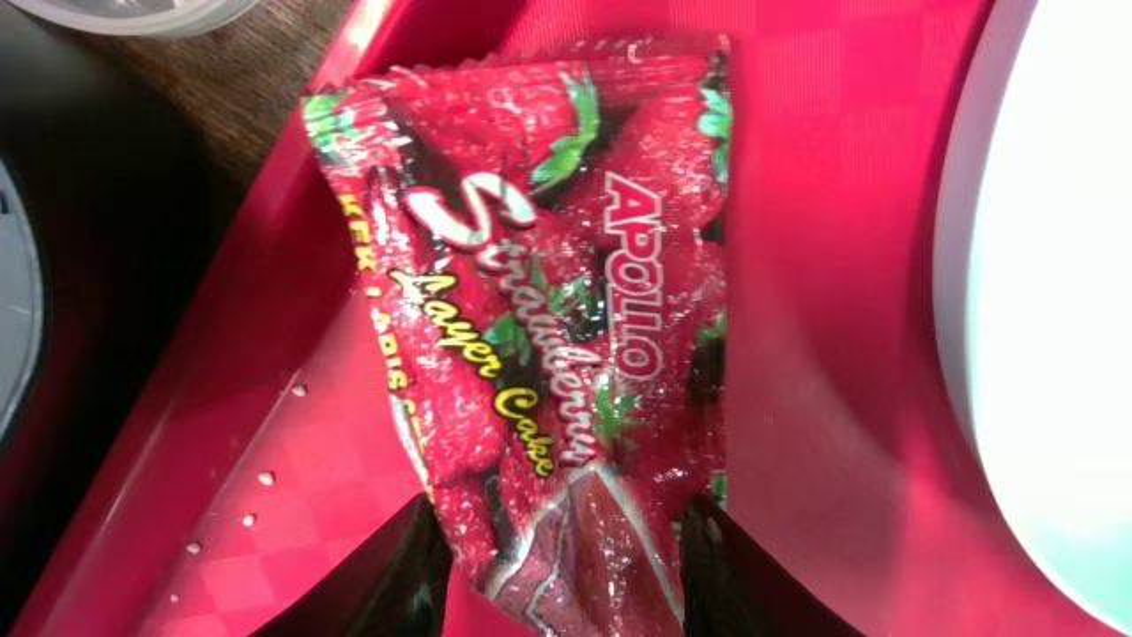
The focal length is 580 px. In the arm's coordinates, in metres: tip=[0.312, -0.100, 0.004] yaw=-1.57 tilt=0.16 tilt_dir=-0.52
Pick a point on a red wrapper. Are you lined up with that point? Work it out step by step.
Red wrapper: pixel (538, 337)
Where the gripper would land: (562, 522)
Gap right in the picture ≈ -0.004 m
Gap up in the picture ≈ 0.036 m
Picture right, in the arm's axes = (cos(yaw), sin(yaw)) = (cos(-1.57), sin(-1.57)) = (0.001, -1.000)
Picture up, in the arm's axes = (-sin(yaw), cos(yaw)) = (1.000, 0.001)
Move = gap right · picture right + gap up · picture up = -0.004 · (0.001, -1.000) + 0.036 · (1.000, 0.001) = (0.036, 0.004) m
New position = tip + move = (0.312, -0.100) + (0.036, 0.004) = (0.348, -0.096) m
Distance to move = √(0.036² + 0.004²) = 0.036 m
Lined up (within 0.02 m)? 0.036 ≥ 0.02, so no
